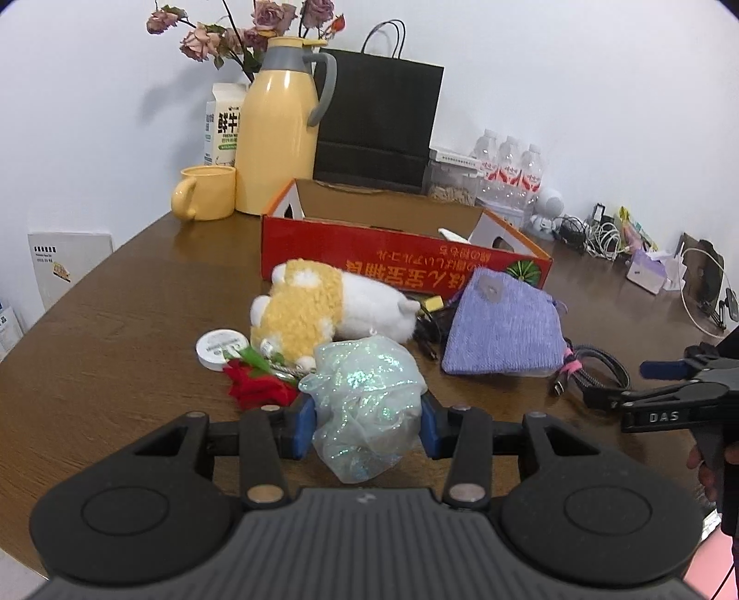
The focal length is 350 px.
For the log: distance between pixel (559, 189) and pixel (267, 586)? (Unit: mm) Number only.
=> 1003
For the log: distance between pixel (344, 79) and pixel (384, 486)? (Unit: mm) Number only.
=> 679
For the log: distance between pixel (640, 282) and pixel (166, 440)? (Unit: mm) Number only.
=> 906
